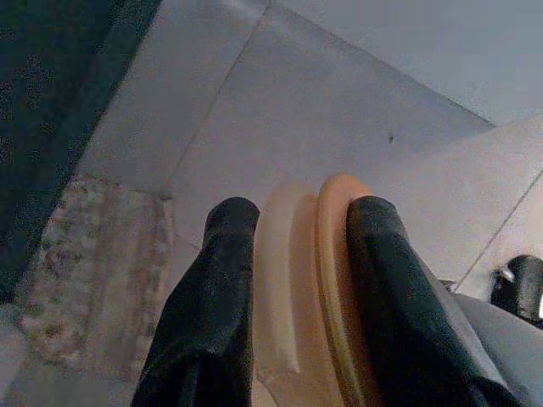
Prompt: Quick one: depth of the pale orange-rimmed container at <314, 297>? In meters, please.
Response: I'd estimate 0.071 m.

Prompt: Say whether the surface at <441, 221> is located less than 1.1 m from the camera that shot this.
Response: Yes

Prompt: How far is the surface at <401, 193> away from the pale orange-rimmed container at <314, 297>? In meters, please.
Response: 0.608 m

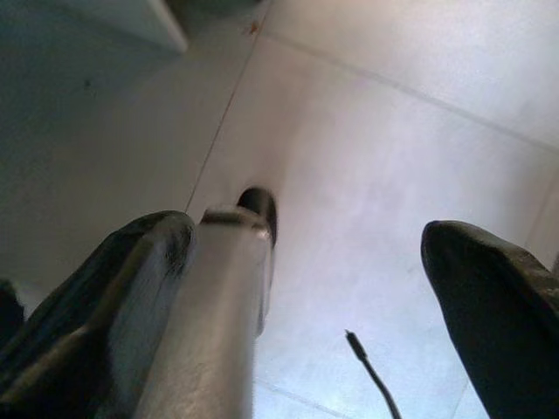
Prompt: Quick one: depth of the surface at <302, 260>? In meters, please.
Response: I'd estimate 0.646 m.

Prompt: Say whether the surface at <397, 133> is located less than 0.37 m from the camera that shot this.
Response: No

Prompt: How far is the surface at <397, 133> away from the surface at <511, 135>? In meters, please.
Response: 0.204 m

